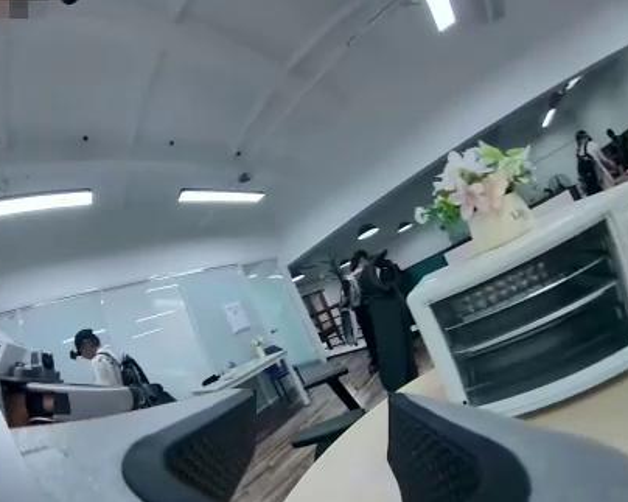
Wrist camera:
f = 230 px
depth from camera for point column 150, row 258 -> 3.12 m
depth from camera for point column 342, row 156 -> 3.70 m
depth from camera for point column 465, row 345 -> 0.34 m
depth from camera for point column 491, row 162 -> 0.33 m
depth from camera for point column 117, row 235 -> 2.92 m
depth from camera for point column 275, row 215 -> 4.79 m
